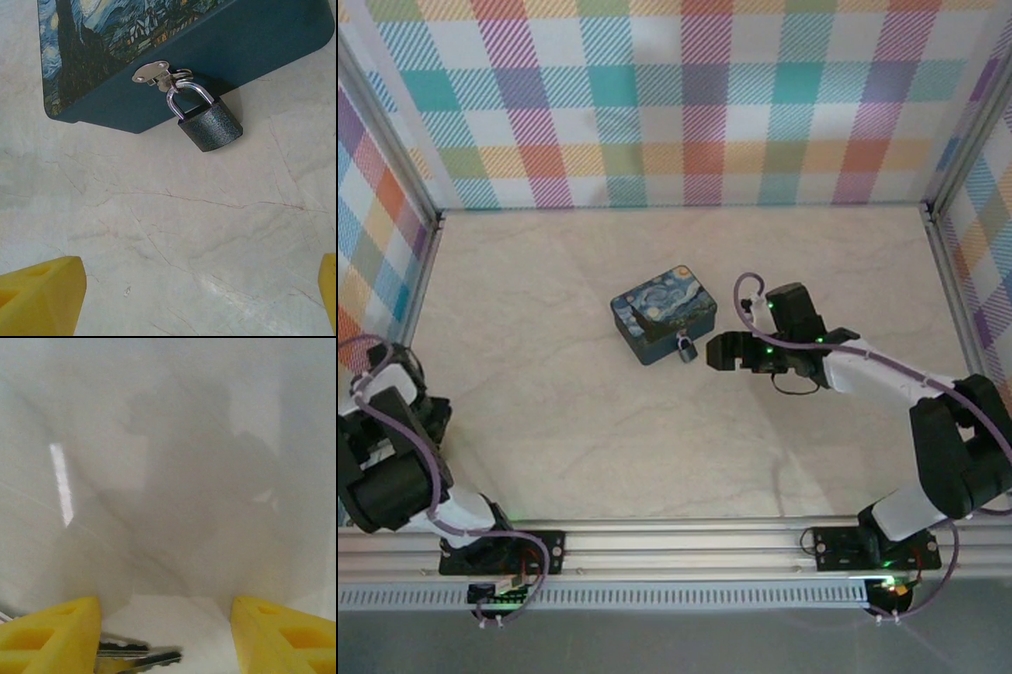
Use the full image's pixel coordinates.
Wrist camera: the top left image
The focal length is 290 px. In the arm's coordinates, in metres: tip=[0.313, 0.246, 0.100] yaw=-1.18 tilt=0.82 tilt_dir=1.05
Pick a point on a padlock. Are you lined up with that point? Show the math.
Padlock: pixel (211, 126)
Spot straight below the gripper: (284, 242)
Gap right in the image ≈ -0.034 m
Gap up in the image ≈ 0.070 m
Image right, in the arm's axes = (cos(yaw), sin(yaw)) = (cos(-1.18), sin(-1.18)) = (0.381, -0.925)
Image up, in the arm's axes = (-sin(yaw), cos(yaw)) = (0.925, 0.381)
Move = gap right × image right + gap up × image up = -0.034 × (0.381, -0.925) + 0.070 × (0.925, 0.381) = (0.052, 0.058) m
Target = tip + move = (0.313, 0.246) + (0.052, 0.058) = (0.365, 0.304) m
Length of the move = √(0.052² + 0.058²) = 0.078 m
Lined up (within 0.02 m)? 0.078 ≥ 0.02, so no
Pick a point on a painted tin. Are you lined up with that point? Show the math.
Painted tin: pixel (185, 30)
Spot straight below the gripper: (284, 242)
Gap right in the image ≈ -0.013 m
Gap up in the image ≈ 0.096 m
Image right, in the arm's axes = (cos(yaw), sin(yaw)) = (cos(-1.18), sin(-1.18)) = (0.381, -0.925)
Image up, in the arm's axes = (-sin(yaw), cos(yaw)) = (0.925, 0.381)
Move = gap right × image right + gap up × image up = -0.013 × (0.381, -0.925) + 0.096 × (0.925, 0.381) = (0.084, 0.049) m
Target = tip + move = (0.313, 0.246) + (0.084, 0.049) = (0.397, 0.295) m
Length of the move = √(0.084² + 0.049²) = 0.097 m
Lined up (within 0.02 m)? 0.097 ≥ 0.02, so no
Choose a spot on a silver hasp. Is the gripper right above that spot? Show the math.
Silver hasp: pixel (153, 72)
Spot straight below the gripper: (284, 242)
Gap right in the image ≈ -0.042 m
Gap up in the image ≈ 0.090 m
Image right, in the arm's axes = (cos(yaw), sin(yaw)) = (cos(-1.18), sin(-1.18)) = (0.381, -0.925)
Image up, in the arm's axes = (-sin(yaw), cos(yaw)) = (0.925, 0.381)
Move = gap right × image right + gap up × image up = -0.042 × (0.381, -0.925) + 0.090 × (0.925, 0.381) = (0.067, 0.073) m
Target = tip + move = (0.313, 0.246) + (0.067, 0.073) = (0.380, 0.319) m
Length of the move = √(0.067² + 0.073²) = 0.099 m
Lined up (within 0.02 m)? 0.099 ≥ 0.02, so no
